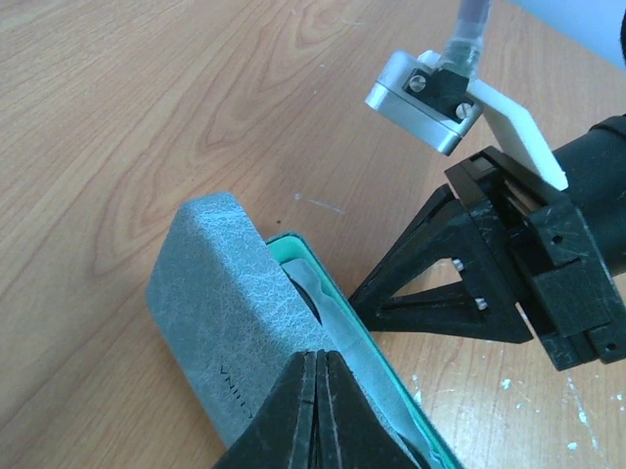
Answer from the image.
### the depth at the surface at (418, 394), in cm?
The surface at (418, 394) sits about 19.5 centimetres away.

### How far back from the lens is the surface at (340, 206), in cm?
It's roughly 24.1 centimetres from the lens.

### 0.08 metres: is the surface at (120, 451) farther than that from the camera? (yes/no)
Yes.

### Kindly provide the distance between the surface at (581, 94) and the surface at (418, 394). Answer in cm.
Straight line: 44.4 centimetres.

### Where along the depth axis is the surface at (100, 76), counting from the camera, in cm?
23.0 centimetres, roughly.

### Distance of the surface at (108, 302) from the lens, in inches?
It's roughly 6.7 inches from the lens.

